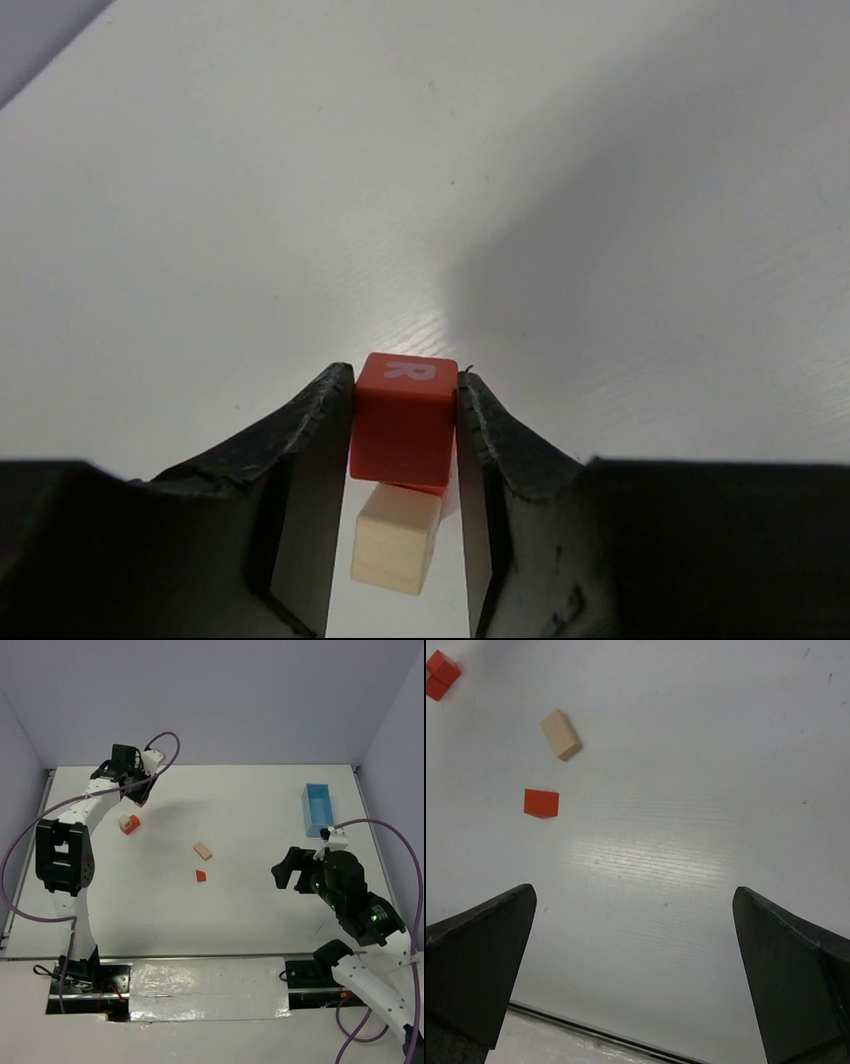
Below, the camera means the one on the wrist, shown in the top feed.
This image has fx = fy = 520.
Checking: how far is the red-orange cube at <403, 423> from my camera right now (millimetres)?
The depth is 144 mm.
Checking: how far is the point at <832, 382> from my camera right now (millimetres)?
The depth is 213 mm.
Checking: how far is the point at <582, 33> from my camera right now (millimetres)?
The depth is 212 mm.
